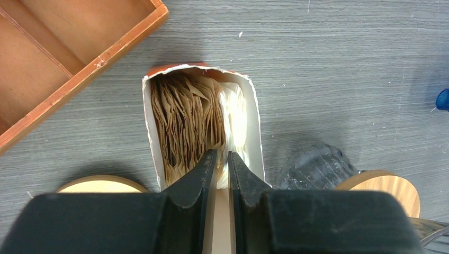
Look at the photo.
**Question:** How much do the fingers need to go left or right to get in line with the round wooden collar located at (373, 180)? Report lengths in centimetres. Roughly is fine.
**Answer:** right: 13

**Question:** Estimate how much forward motion is left before the fingertips draw level with the round wooden collar located at (373, 180). Report lengths in centimetres. Roughly is fine. Just the number.
**Answer:** 1

